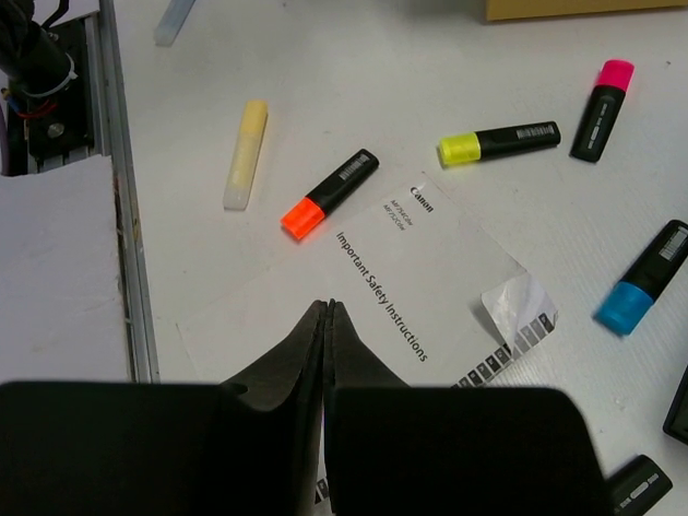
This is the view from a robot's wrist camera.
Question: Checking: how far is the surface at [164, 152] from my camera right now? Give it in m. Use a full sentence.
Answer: The surface at [164, 152] lies at roughly 0.450 m from the camera.

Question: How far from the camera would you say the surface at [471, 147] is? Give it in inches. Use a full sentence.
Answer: The distance between the lens and the surface at [471, 147] is 15.0 in.

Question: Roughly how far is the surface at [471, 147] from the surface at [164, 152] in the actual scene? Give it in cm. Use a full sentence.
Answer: The distance separating the surface at [471, 147] and the surface at [164, 152] is roughly 31.0 cm.

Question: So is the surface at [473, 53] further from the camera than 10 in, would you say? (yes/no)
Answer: Yes.

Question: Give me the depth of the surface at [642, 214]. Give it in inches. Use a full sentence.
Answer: Along the camera's viewing axis, the surface at [642, 214] is 13.8 in out.

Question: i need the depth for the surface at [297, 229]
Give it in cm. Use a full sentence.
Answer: The camera sees the surface at [297, 229] at a depth of 37.7 cm.

